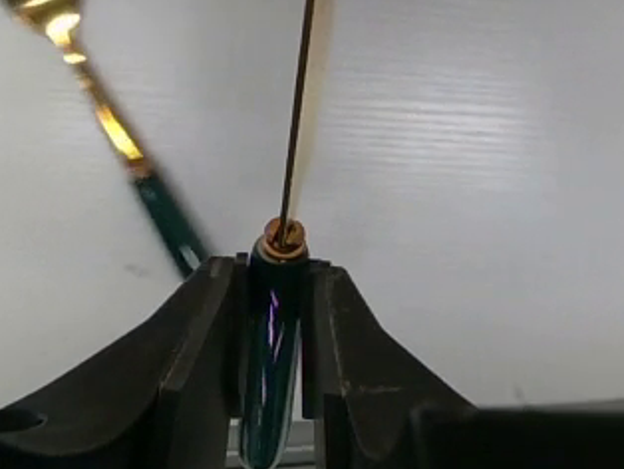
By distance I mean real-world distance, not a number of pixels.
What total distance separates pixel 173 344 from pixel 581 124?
232 millimetres

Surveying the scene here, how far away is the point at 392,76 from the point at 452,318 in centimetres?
11.5

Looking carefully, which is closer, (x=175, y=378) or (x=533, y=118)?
(x=175, y=378)

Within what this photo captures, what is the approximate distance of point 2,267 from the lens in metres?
0.277

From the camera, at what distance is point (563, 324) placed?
1.149 ft

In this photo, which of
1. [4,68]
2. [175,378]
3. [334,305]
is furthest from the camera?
[4,68]

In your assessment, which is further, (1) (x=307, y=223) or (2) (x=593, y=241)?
(2) (x=593, y=241)

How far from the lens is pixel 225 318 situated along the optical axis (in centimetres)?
11.6

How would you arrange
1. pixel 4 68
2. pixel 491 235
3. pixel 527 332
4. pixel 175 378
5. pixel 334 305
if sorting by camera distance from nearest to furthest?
pixel 175 378, pixel 334 305, pixel 4 68, pixel 491 235, pixel 527 332

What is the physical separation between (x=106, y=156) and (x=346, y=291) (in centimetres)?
16.2

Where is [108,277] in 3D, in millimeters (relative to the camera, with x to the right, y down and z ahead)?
(-75, 16, 289)

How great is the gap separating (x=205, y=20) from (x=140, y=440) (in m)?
0.195

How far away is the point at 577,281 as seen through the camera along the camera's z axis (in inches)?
13.24

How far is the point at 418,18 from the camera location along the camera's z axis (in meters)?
0.259

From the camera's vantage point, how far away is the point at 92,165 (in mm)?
263

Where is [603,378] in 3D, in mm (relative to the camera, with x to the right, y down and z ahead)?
(139, 69, 377)

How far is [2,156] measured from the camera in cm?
25.5

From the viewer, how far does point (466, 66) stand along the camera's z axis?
27.2 centimetres

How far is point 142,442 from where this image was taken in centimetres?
6.6

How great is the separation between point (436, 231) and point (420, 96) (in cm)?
5.8

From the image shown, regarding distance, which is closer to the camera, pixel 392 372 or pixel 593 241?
pixel 392 372

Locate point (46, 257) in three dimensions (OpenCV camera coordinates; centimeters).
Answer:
(-9.5, 0.8, 27.9)

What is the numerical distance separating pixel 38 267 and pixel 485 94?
0.172 m
